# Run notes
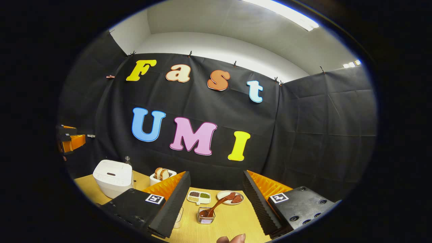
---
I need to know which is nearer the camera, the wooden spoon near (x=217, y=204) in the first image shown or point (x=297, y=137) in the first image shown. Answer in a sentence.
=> Of the two, the wooden spoon near (x=217, y=204) in the first image shown and point (x=297, y=137) in the first image shown, the one nearest the camera is the wooden spoon near (x=217, y=204) in the first image shown.
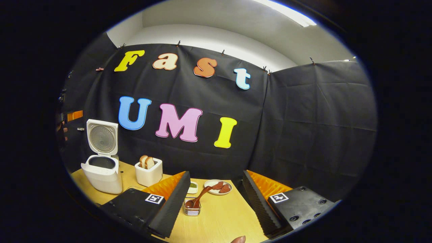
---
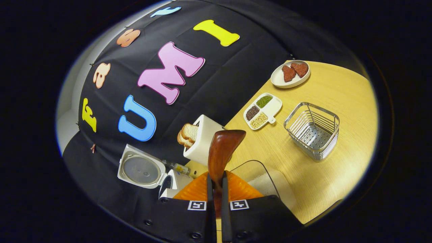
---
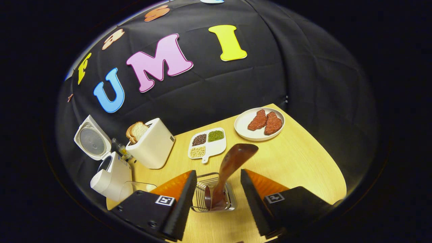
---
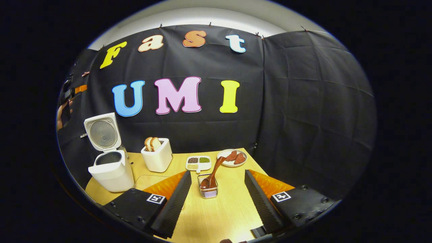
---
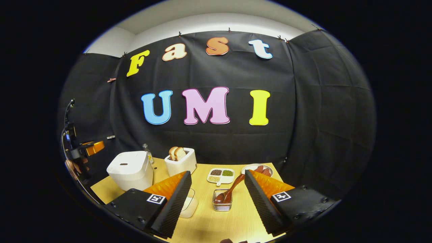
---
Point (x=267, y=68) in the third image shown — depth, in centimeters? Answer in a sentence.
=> In camera coordinates, point (x=267, y=68) in the third image shown has a depth of 54.5 cm.
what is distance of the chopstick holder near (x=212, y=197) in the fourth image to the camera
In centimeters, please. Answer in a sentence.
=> From the lens, the chopstick holder near (x=212, y=197) in the fourth image is about 14.1 cm away.
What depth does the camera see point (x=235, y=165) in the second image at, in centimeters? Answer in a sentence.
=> The estimated depth of point (x=235, y=165) in the second image from the camera is 94.2 cm.
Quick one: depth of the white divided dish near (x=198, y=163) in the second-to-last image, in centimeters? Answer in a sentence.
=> The camera depth at the white divided dish near (x=198, y=163) in the second-to-last image is 61.6 cm.
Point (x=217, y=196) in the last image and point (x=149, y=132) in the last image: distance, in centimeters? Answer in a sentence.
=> A straight line from point (x=217, y=196) in the last image to point (x=149, y=132) in the last image would be 80.9 cm long.
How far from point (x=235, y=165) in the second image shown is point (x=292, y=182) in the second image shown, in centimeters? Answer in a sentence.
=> Measured in 3D, the distance from point (x=292, y=182) in the second image shown to point (x=235, y=165) in the second image shown is 56.2 cm.
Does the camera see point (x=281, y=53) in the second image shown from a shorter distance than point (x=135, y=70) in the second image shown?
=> No.
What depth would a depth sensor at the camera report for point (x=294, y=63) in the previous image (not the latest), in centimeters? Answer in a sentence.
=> In camera coordinates, point (x=294, y=63) in the previous image (not the latest) has a depth of 57.8 cm.
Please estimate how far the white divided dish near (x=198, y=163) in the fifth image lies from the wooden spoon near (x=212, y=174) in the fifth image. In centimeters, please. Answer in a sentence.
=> distance from the white divided dish near (x=198, y=163) in the fifth image to the wooden spoon near (x=212, y=174) in the fifth image is roughly 25.5 cm
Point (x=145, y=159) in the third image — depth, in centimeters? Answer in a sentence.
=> The camera depth at point (x=145, y=159) in the third image is 40.3 cm.
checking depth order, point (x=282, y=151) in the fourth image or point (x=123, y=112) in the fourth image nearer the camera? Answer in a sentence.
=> Of point (x=282, y=151) in the fourth image and point (x=123, y=112) in the fourth image, the lower depth value goes to point (x=282, y=151) in the fourth image.
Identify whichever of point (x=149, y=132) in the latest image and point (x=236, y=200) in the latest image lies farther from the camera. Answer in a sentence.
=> Between point (x=236, y=200) in the latest image and point (x=149, y=132) in the latest image, the one that lies farther from the camera is point (x=149, y=132) in the latest image.
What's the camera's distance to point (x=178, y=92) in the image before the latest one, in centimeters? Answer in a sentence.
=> From where the picture was taken, point (x=178, y=92) in the image before the latest one is about 74.4 cm away.
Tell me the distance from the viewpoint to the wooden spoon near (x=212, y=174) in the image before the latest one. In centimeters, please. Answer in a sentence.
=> Seen from the camera, the wooden spoon near (x=212, y=174) in the image before the latest one lies at a depth of 38.2 cm.
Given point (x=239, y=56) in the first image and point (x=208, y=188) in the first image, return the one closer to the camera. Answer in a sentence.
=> Comparing point (x=239, y=56) in the first image and point (x=208, y=188) in the first image, the smaller distance from the camera belongs to point (x=208, y=188) in the first image.
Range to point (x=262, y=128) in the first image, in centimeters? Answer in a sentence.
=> Along the camera's viewing axis, point (x=262, y=128) in the first image is 97.3 cm out.
